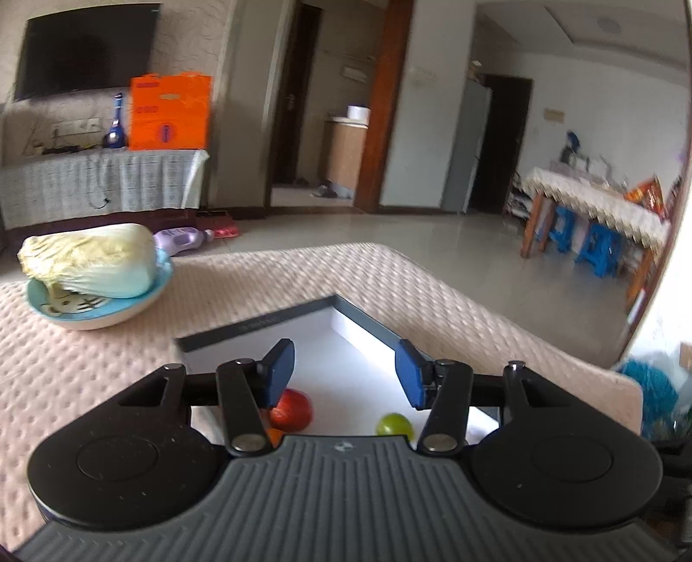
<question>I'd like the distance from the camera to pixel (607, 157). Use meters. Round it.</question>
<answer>2.8</answer>
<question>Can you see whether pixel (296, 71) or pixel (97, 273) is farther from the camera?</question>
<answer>pixel (296, 71)</answer>
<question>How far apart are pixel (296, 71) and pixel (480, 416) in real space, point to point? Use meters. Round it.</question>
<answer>3.6</answer>
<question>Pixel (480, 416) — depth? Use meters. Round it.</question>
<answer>0.2</answer>
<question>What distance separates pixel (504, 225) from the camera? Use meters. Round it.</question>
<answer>3.6</answer>
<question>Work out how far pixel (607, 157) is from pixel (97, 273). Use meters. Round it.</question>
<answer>4.5</answer>
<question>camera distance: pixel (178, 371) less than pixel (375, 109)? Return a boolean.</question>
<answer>True</answer>
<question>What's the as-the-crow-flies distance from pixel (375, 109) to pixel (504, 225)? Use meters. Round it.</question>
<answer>2.2</answer>
